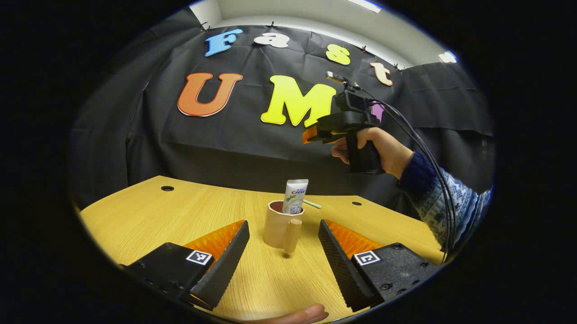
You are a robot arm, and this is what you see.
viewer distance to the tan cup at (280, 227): 23 cm
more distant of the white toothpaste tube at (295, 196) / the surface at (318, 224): the surface at (318, 224)
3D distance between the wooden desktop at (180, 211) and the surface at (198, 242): 28 cm
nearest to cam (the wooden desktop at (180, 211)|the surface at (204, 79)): the wooden desktop at (180, 211)
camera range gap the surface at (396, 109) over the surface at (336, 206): 15 cm
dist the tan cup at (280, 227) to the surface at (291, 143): 44 cm
